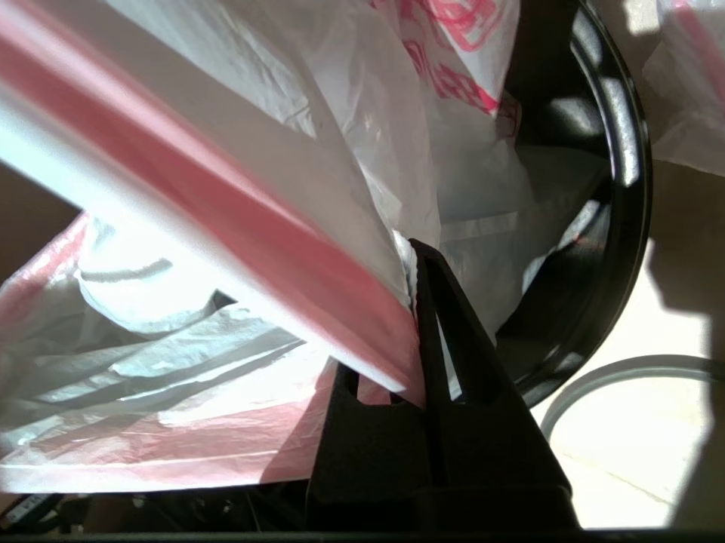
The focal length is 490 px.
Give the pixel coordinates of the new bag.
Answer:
(195, 189)

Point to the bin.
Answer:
(622, 226)

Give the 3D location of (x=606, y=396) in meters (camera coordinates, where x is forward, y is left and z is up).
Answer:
(0.456, -0.231, -0.119)

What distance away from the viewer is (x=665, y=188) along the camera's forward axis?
39.6cm

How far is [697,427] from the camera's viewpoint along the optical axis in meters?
0.42

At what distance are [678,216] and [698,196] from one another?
2.1 cm

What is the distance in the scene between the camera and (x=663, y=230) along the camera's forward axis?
0.40 m

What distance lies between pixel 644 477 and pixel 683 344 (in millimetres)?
141

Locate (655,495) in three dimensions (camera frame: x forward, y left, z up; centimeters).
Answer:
(45.8, -28.0, -21.6)

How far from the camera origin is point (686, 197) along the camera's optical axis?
39.0 centimetres

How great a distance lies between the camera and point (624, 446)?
1.507 feet

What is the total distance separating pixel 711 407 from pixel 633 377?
6.5 centimetres

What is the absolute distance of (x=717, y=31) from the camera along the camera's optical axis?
0.33 meters

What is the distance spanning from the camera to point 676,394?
0.43 meters

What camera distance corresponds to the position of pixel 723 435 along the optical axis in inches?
16.37

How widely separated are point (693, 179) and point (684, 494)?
290 mm
